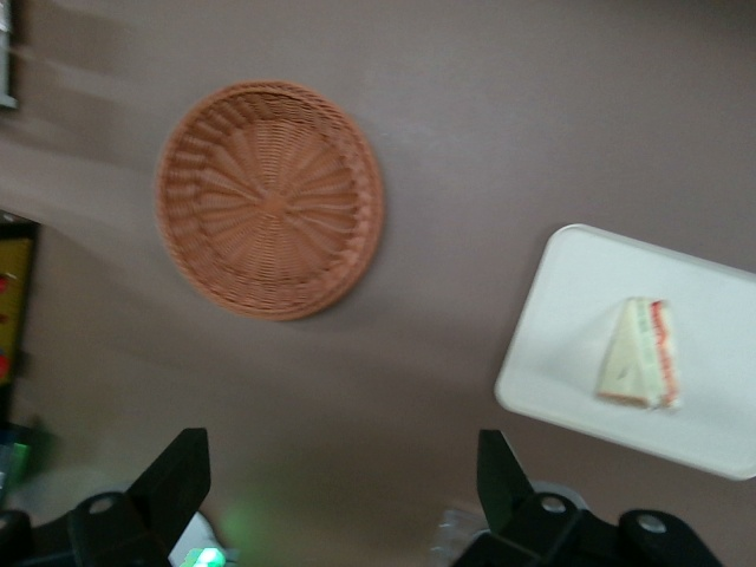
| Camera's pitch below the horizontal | 79° |
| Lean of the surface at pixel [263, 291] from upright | 48° |
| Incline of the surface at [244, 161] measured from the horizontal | 2° |
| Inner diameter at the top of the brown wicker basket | 274 millimetres |
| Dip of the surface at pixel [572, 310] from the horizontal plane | 1° |
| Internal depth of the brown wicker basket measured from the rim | 42 millimetres |
